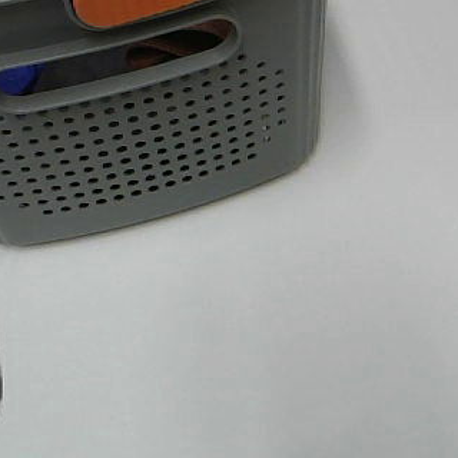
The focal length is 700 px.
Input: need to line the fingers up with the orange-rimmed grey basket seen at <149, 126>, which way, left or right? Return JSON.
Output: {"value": "left"}
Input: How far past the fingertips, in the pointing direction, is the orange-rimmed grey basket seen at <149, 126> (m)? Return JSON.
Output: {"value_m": 0.252}
